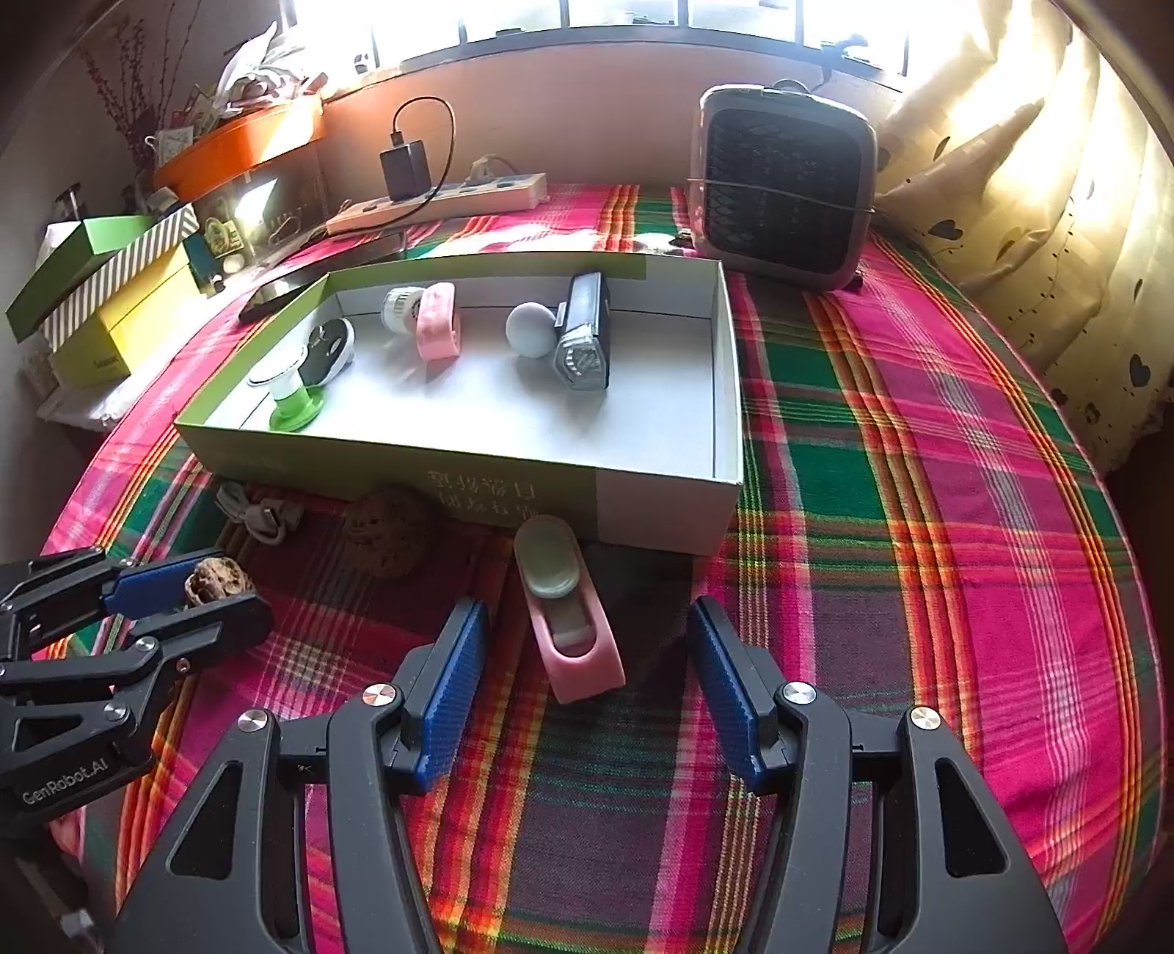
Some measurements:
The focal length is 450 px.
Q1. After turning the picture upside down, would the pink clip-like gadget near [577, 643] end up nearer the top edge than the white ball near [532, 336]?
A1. yes

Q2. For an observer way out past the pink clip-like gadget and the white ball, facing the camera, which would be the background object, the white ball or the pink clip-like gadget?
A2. the pink clip-like gadget

